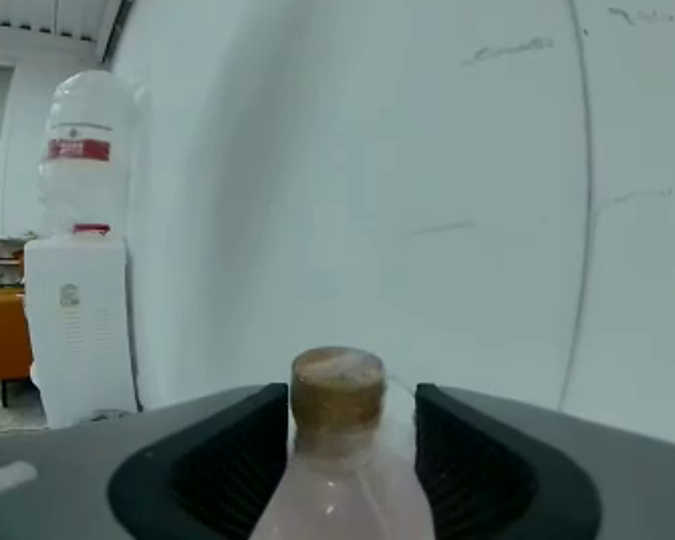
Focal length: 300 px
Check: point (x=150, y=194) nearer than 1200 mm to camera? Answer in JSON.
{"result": true}
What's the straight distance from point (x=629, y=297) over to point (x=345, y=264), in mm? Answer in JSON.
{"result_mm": 174}
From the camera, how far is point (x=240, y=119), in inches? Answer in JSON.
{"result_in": 12.0}
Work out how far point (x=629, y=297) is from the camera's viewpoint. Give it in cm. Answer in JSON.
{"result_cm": 10.8}
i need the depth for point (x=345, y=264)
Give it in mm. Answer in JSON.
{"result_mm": 223}
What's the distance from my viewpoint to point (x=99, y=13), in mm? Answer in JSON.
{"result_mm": 1917}
